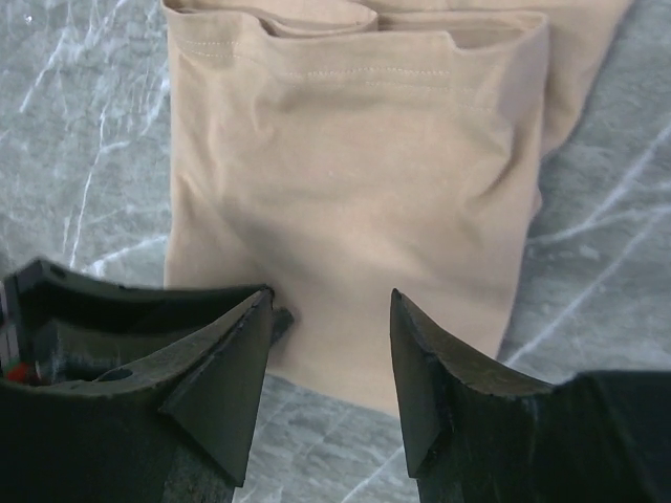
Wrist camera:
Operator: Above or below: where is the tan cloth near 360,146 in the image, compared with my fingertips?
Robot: above
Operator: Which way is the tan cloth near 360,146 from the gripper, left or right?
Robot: right
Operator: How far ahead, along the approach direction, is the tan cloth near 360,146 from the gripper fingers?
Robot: roughly 89 mm
